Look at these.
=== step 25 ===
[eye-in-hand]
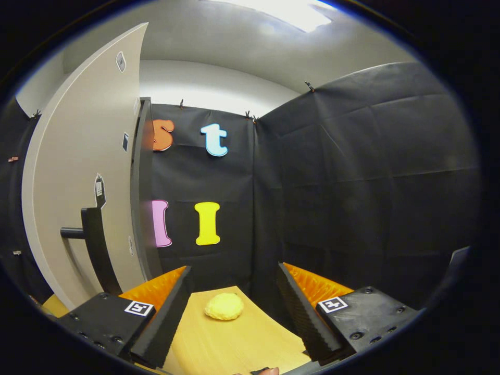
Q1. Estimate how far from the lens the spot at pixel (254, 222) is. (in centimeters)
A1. 76.9

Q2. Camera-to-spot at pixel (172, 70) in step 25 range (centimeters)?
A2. 83.5

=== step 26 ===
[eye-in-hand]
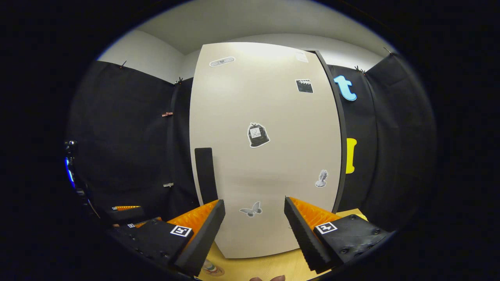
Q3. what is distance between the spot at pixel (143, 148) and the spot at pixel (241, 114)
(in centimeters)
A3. 71.1

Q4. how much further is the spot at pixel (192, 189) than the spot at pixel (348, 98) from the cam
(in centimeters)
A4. 18.8

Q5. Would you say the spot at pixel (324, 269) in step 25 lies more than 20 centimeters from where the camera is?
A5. yes

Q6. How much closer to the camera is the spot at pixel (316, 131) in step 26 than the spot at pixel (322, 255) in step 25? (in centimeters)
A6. 26.2

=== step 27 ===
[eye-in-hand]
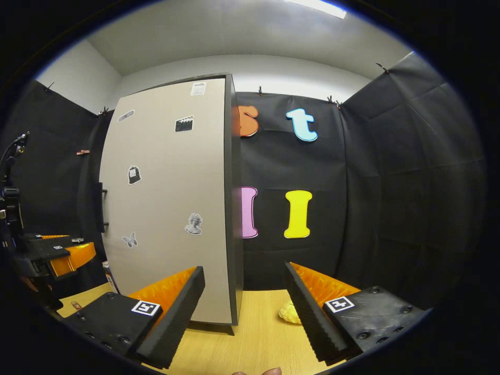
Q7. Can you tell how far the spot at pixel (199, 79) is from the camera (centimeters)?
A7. 28.4

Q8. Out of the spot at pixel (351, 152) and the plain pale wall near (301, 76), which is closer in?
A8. spot at pixel (351, 152)

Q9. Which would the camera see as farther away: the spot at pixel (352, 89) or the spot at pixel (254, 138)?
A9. spot at pixel (352, 89)

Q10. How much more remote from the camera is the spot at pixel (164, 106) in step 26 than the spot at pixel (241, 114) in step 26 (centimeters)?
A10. 45.1

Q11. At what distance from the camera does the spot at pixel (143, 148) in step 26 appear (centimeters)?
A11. 54.8

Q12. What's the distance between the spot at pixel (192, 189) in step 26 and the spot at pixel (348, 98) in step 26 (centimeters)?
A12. 113.8

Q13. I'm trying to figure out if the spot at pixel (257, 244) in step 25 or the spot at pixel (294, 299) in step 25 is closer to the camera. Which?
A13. spot at pixel (294, 299) in step 25

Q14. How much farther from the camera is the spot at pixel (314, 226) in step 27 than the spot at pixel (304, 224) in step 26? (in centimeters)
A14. 58.8

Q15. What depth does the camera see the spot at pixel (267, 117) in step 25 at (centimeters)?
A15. 76.7

